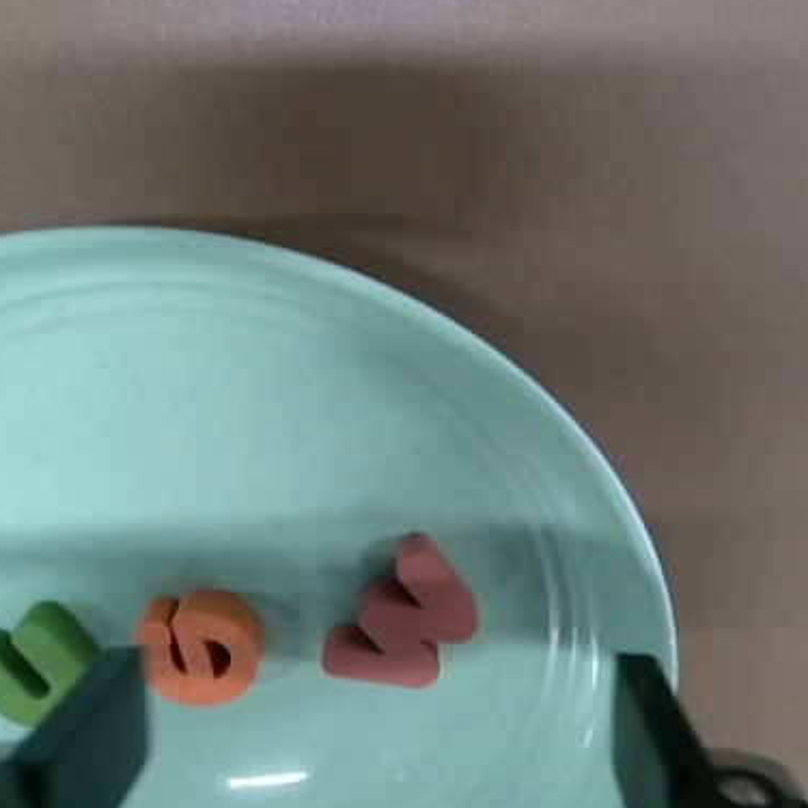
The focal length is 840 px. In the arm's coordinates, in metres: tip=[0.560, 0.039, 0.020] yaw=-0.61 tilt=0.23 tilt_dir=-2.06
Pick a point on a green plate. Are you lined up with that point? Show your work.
Green plate: at (100, 421)
Spot straight below the gripper: (389, 634)
Error right in the picture ≈ -0.055 m
Error up in the picture ≈ 0.048 m
Picture right, in the arm's axes = (cos(yaw), sin(yaw)) = (cos(-0.61), sin(-0.61)) = (0.820, -0.573)
Picture up, in the arm's axes = (-sin(yaw), cos(yaw)) = (0.573, 0.820)
Move = error right × picture right + error up × picture up = -0.055 × (0.820, -0.573) + 0.048 × (0.573, 0.820) = (-0.018, 0.071) m
New position = tip + move = (0.560, 0.039) + (-0.018, 0.071) = (0.542, 0.110) m
Distance to move = √((-0.018)² + 0.071²) = 0.073 m
Lined up (within 0.02 m)? 0.073 ≥ 0.02, so no
